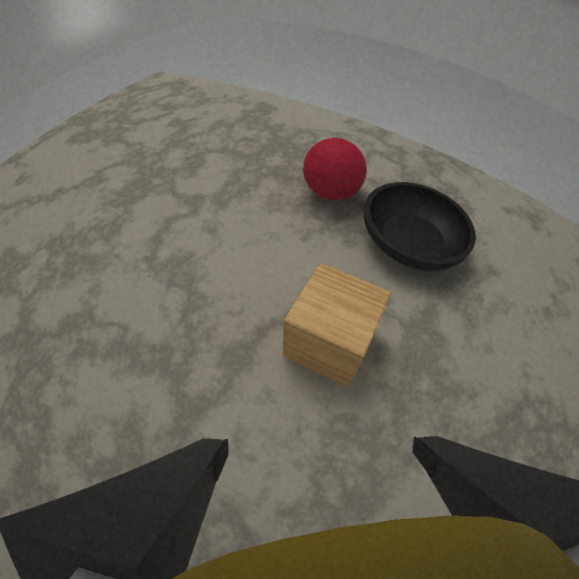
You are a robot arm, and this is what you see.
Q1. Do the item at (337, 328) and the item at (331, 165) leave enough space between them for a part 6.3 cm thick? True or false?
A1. True

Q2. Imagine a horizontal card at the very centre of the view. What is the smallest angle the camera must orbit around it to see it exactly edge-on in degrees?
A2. 54

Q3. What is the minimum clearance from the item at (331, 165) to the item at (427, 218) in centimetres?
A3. 1.2

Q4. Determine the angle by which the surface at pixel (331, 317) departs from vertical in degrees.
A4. 90

